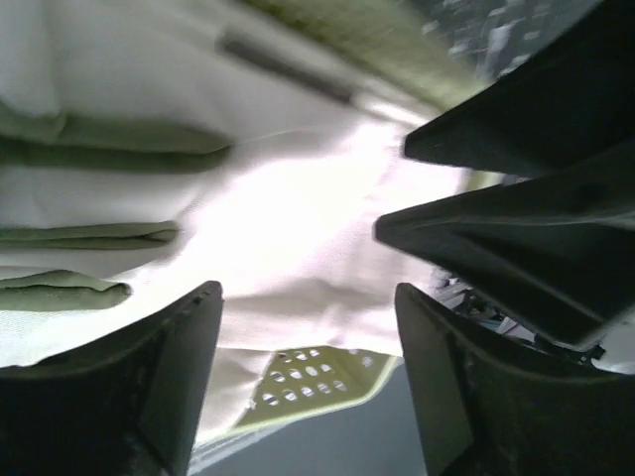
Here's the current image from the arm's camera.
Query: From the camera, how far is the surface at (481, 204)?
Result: About 11.2 cm from the camera.
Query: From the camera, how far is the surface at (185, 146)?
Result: About 12.8 cm from the camera.
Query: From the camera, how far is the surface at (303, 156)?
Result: About 16.6 cm from the camera.
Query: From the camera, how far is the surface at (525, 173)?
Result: About 16.0 cm from the camera.
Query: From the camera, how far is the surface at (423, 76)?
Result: About 20.3 cm from the camera.
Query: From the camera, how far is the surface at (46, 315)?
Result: About 14.5 cm from the camera.
